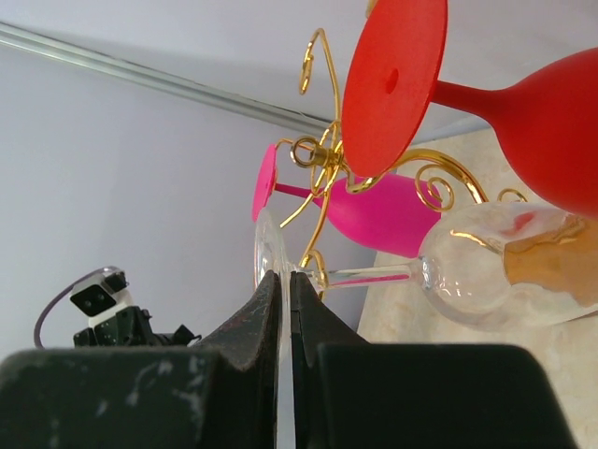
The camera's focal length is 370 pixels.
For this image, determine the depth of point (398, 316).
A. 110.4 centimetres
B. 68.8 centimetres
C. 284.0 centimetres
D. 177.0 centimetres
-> B
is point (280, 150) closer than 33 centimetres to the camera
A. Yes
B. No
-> B
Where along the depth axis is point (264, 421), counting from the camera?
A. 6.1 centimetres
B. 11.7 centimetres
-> A
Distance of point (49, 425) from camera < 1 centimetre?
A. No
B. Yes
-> A
